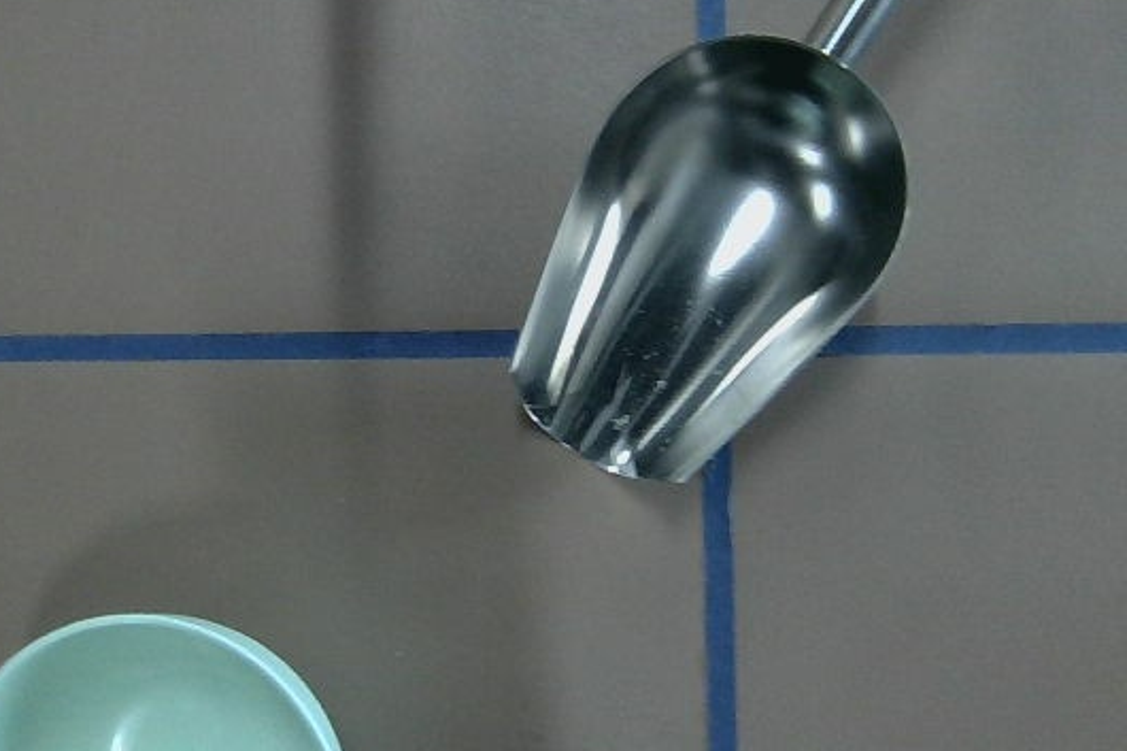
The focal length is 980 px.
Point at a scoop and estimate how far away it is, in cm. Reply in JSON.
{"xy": [732, 222], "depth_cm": 31.8}
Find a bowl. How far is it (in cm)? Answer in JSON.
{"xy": [141, 741], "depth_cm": 36.1}
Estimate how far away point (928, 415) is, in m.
0.333
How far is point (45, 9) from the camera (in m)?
0.384
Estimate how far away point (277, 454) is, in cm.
36.4
